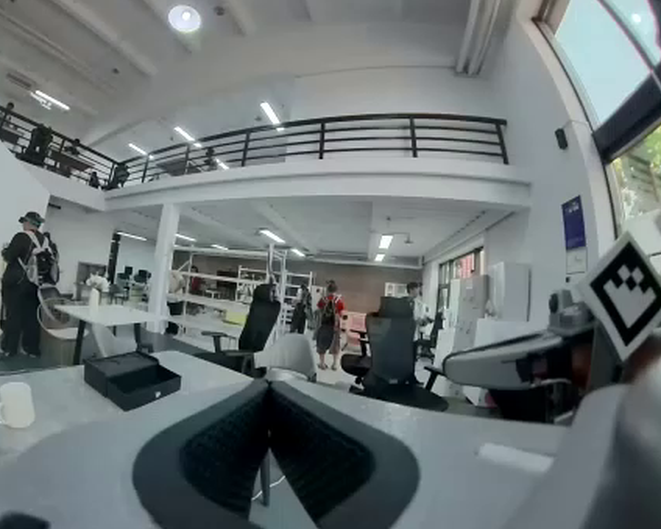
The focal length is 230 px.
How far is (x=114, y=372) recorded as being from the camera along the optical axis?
506 mm

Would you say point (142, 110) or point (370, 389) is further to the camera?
point (142, 110)

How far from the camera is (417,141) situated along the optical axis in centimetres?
321.6

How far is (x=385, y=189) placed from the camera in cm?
289.0

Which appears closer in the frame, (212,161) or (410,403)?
(410,403)

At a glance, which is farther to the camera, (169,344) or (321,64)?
(321,64)

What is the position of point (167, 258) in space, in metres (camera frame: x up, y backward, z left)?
(0.113, -3.368, 2.750)

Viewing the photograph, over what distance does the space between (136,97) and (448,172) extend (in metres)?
7.138

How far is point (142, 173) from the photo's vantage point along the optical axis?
3.986 m

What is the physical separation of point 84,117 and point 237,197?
6.687 m

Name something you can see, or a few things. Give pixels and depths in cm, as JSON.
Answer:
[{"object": "container", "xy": [131, 378], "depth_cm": 55.7}]

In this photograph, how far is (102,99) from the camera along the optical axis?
11.914 ft

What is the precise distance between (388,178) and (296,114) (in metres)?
2.024

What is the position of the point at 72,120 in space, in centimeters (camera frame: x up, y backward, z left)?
(433.6, -347.3, 701.9)

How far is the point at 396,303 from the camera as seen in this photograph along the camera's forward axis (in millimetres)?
2075

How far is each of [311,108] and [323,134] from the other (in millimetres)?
730

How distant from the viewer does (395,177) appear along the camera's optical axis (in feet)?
9.512

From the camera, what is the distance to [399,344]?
198.8cm
